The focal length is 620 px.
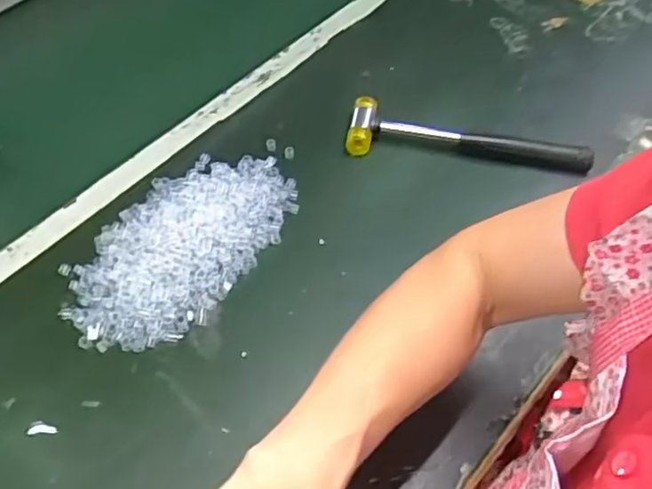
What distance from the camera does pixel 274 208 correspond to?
0.577m

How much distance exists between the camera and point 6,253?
0.572 metres

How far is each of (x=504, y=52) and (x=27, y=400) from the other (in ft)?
1.970

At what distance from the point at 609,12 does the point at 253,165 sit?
0.485 m

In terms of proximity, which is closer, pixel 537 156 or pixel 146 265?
pixel 146 265

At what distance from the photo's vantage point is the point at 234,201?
568mm

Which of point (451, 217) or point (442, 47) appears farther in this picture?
point (442, 47)

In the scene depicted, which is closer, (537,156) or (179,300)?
(179,300)

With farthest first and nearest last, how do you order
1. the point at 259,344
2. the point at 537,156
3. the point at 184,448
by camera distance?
the point at 537,156, the point at 259,344, the point at 184,448

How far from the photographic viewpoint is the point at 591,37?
0.728m

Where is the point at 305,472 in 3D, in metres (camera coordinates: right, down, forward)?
(-0.011, 0.115, 0.314)

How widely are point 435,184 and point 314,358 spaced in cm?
22.1

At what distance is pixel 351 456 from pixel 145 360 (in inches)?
9.45

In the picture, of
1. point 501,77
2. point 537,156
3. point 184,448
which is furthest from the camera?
point 501,77

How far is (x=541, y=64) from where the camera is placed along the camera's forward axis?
0.703 m

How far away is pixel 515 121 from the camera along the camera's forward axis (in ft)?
2.246

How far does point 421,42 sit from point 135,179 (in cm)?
35.7

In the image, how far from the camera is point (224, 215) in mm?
559

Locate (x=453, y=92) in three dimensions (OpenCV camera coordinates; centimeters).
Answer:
(14.0, -16.8, 68.5)

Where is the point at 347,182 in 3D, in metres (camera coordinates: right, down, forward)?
(0.022, -0.062, 0.624)

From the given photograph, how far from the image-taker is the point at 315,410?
13.50 inches

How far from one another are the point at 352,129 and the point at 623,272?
0.348m

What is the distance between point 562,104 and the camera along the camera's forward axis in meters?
0.689
